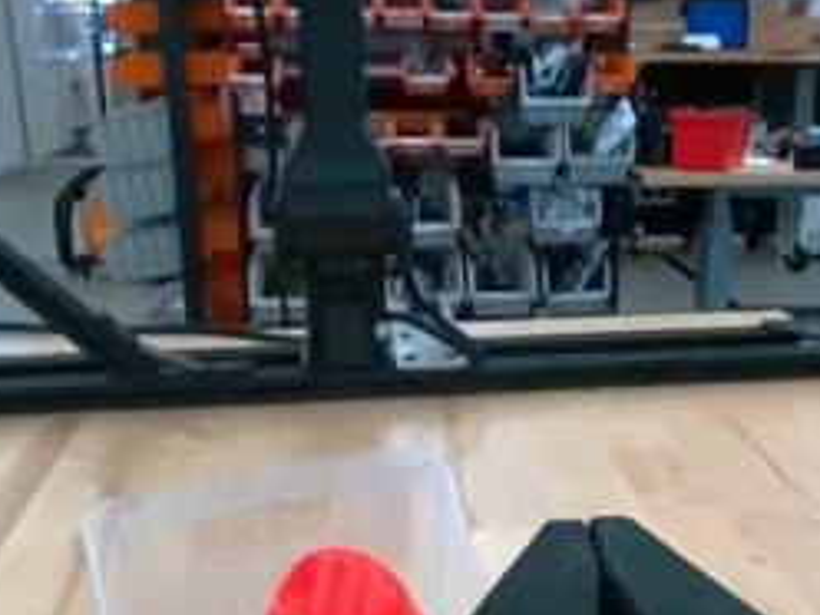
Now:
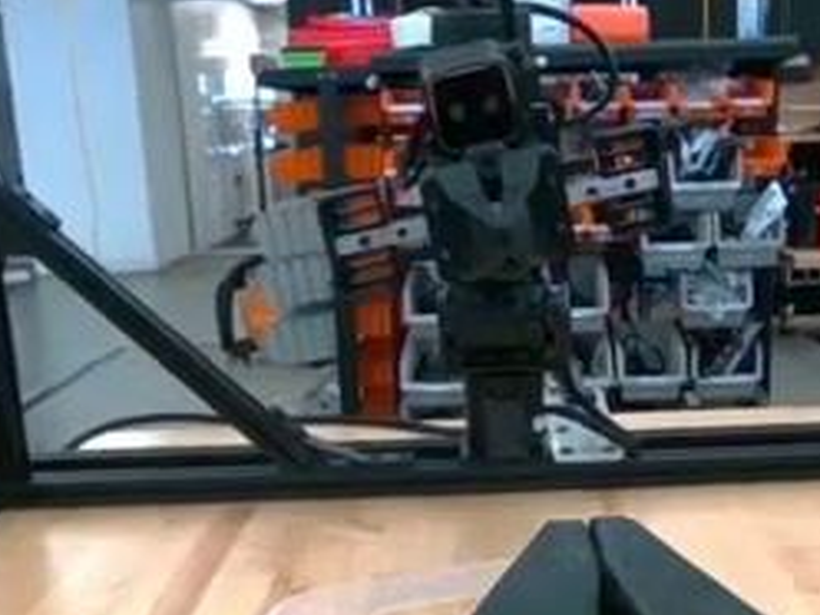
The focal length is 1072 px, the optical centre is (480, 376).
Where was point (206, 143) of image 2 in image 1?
[39, 46]
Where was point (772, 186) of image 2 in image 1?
[622, 104]
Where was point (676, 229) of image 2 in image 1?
[526, 145]
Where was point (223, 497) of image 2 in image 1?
[50, 408]
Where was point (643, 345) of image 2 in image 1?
[494, 261]
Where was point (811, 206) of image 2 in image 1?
[660, 125]
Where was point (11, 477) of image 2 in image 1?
out of view
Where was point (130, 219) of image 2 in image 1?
out of view
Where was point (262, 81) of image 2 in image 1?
out of view
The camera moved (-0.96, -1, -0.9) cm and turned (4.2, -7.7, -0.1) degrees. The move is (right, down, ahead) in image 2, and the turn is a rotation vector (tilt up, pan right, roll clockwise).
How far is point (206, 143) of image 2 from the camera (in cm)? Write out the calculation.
Match in image 1: (39, 46)
Lens distortion: small
With the camera's turn undone = (39, 46) rotated by (-4.2, 7.7, 0.1) degrees = (207, 142)
Disparity in x = 207 - 206 = 1 px, too small to triangulate
Depth: about 491.3 cm
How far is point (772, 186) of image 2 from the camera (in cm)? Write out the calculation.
Match in image 1: (622, 104)
Lens distortion: small
With the camera's turn undone = (622, 104) rotated by (-4.2, 7.7, 0.1) degrees = (769, 181)
Disparity in y = 181 - 186 = -5 px, too small to triangulate
Depth: about 214.1 cm
